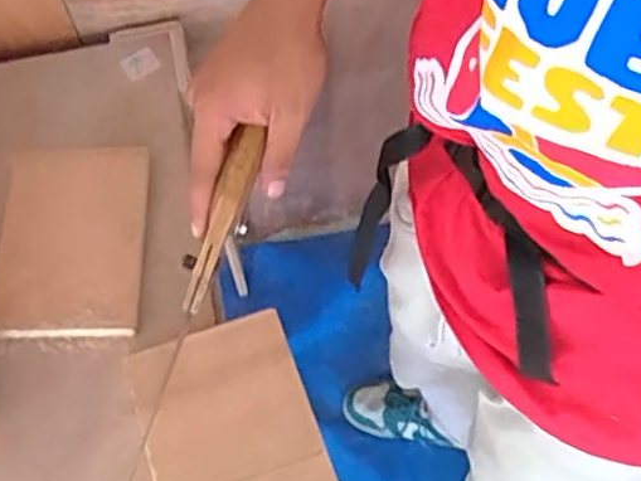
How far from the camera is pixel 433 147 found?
1.847 feet

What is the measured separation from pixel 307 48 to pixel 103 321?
45.3cm

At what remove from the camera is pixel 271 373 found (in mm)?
778

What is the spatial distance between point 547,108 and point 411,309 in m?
0.444

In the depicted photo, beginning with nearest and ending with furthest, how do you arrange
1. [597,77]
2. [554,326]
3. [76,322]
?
[597,77]
[554,326]
[76,322]

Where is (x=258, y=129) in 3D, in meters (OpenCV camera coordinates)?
(-0.039, -0.071, 0.475)

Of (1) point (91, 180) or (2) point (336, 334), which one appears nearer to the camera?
(1) point (91, 180)

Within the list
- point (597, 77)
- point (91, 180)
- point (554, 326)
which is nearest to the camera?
point (597, 77)

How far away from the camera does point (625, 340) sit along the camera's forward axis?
507mm

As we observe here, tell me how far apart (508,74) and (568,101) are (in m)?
0.030

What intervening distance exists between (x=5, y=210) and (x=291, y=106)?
0.539 meters

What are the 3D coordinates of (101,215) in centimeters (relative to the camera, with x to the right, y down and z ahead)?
(-25.7, -2.9, 86.9)

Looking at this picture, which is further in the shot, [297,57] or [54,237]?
[54,237]

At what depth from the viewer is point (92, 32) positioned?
1.011 meters

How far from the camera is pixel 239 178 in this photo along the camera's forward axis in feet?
1.548

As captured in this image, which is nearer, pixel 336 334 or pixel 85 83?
pixel 85 83

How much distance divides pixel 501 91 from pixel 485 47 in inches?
0.87

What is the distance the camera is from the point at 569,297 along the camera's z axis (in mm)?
508

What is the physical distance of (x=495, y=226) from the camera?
53.4cm

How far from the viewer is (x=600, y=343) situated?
1.687ft

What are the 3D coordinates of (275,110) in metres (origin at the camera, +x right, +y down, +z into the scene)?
(-0.028, -0.081, 0.462)

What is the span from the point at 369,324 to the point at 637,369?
3.390ft

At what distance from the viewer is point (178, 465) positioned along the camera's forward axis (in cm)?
73.3
